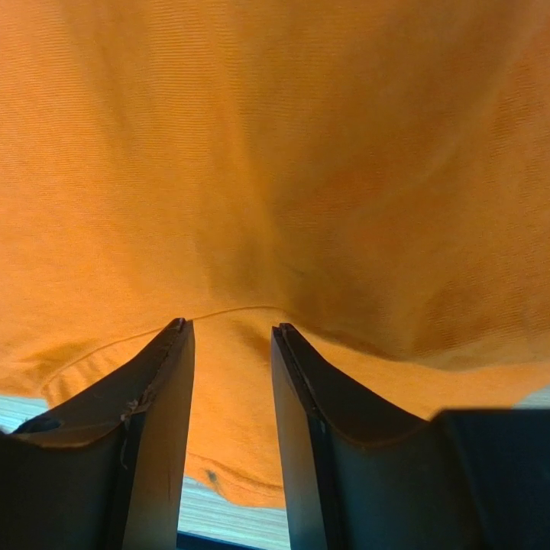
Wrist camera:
required lateral move for the orange cloth at (56, 173): left
the orange cloth at (56, 173) forward distance from tips along the gripper's axis: 4 centimeters
